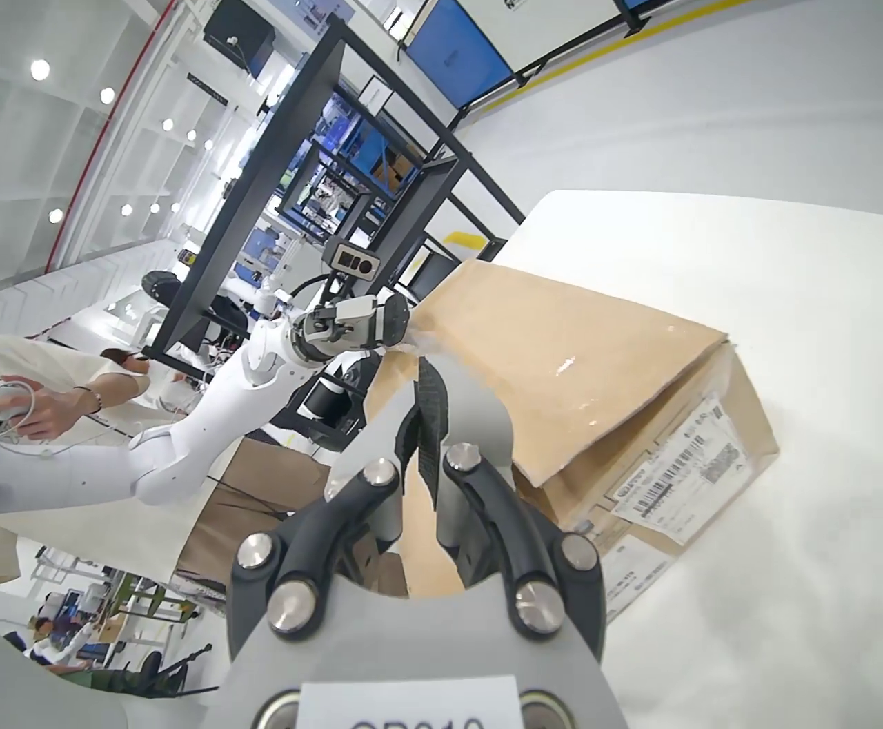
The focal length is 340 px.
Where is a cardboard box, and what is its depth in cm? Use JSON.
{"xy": [639, 421], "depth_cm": 17.0}
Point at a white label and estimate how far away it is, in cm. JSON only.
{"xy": [700, 467], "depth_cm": 19.5}
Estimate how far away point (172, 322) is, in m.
0.717
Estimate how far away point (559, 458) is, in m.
0.167
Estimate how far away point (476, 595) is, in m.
0.060
